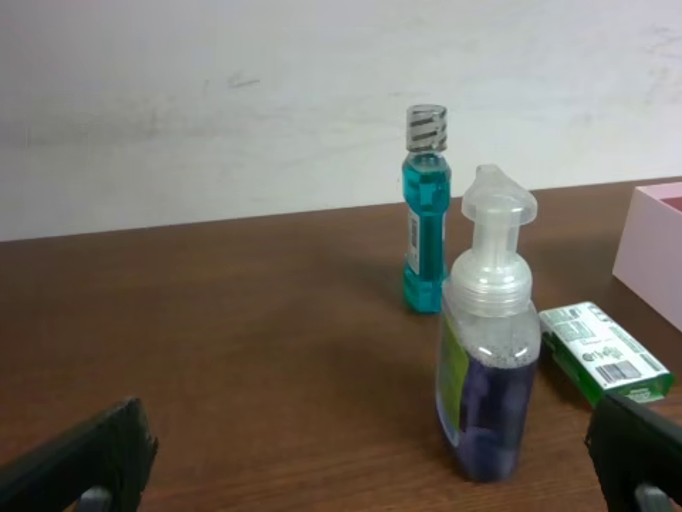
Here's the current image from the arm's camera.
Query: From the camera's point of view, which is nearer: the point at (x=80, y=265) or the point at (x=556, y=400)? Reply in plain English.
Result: Should be the point at (x=556, y=400).
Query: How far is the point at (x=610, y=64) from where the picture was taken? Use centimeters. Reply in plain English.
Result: It's roughly 57.5cm from the lens.
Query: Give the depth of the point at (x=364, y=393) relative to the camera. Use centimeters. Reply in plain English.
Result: Estimated at 33.8cm.
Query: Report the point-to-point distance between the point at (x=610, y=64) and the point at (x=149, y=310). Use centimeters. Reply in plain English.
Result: I'd say 62.6cm.
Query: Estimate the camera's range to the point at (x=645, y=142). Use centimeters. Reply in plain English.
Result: Somewhere near 63.3cm.
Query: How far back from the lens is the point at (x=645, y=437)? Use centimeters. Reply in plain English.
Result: It's 7.3cm away.
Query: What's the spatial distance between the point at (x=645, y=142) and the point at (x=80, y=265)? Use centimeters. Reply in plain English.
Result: I'd say 76.4cm.
